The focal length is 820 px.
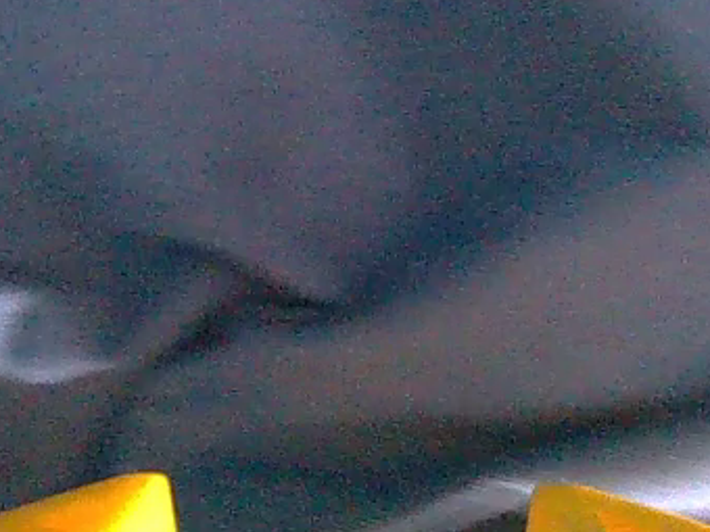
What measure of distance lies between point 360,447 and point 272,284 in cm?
3.0

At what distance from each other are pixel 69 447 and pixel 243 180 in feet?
0.175

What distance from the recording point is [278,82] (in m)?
0.140

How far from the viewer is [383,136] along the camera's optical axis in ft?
0.455

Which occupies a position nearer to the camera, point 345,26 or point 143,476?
point 143,476

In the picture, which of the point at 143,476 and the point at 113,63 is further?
the point at 113,63

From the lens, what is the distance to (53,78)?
0.449 ft

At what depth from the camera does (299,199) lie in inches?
5.42

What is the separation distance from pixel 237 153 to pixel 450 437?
0.192 feet

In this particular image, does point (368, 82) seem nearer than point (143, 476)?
No

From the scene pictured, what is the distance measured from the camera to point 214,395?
13.3 centimetres

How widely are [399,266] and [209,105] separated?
4.3 centimetres

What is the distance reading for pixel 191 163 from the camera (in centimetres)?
13.6

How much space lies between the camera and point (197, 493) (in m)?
0.134

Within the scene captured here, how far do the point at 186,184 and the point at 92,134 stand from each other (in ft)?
0.059

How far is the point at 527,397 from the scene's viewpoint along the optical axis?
0.127 m

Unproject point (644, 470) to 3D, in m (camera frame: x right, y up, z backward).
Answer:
(0.045, -0.032, -0.130)

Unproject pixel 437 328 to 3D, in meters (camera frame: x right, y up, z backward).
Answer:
(0.012, -0.009, -0.125)

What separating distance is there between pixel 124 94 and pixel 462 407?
76mm

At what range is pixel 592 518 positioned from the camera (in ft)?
0.265

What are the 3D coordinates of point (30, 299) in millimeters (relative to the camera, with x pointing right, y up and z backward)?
(-55, -6, -137)
